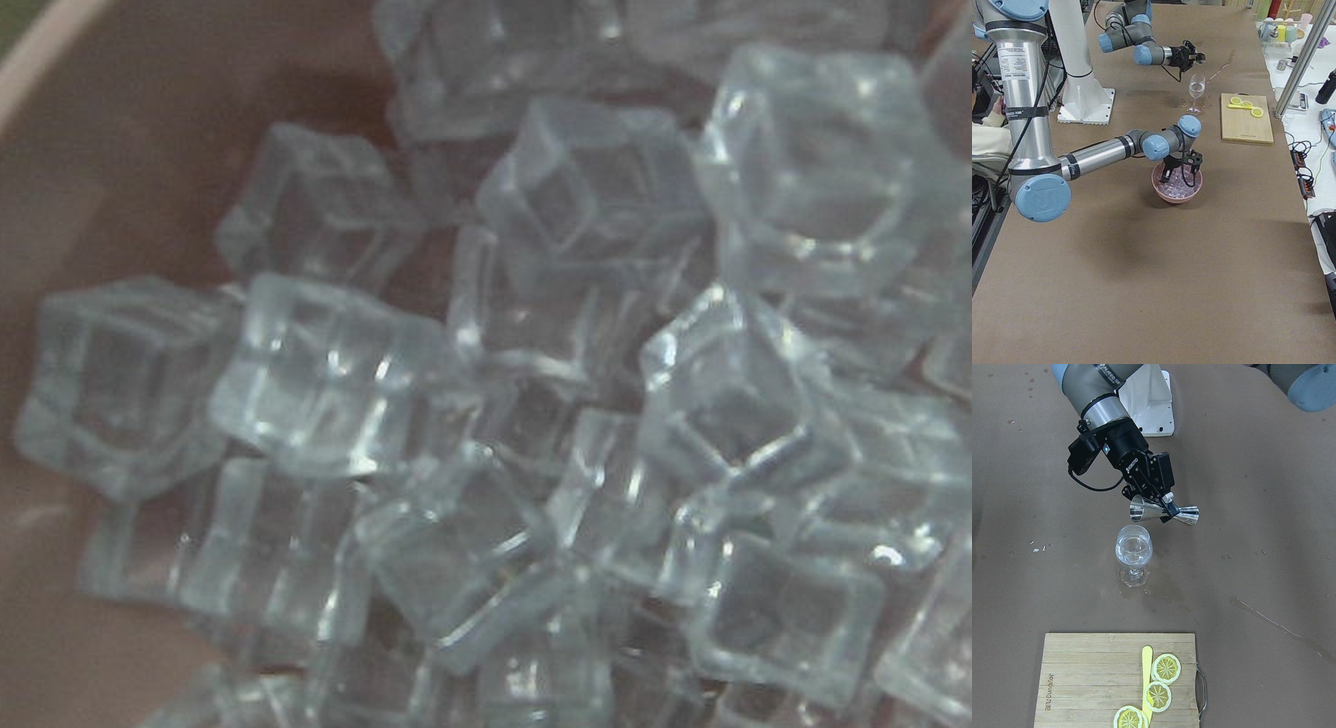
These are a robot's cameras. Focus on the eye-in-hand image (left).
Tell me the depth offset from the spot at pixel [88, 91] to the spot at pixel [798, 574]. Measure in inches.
1.6 in
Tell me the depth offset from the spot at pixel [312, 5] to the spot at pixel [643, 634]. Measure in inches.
1.7 in
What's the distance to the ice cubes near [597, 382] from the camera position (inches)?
5.0 in
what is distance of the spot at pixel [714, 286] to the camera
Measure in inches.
4.6 in
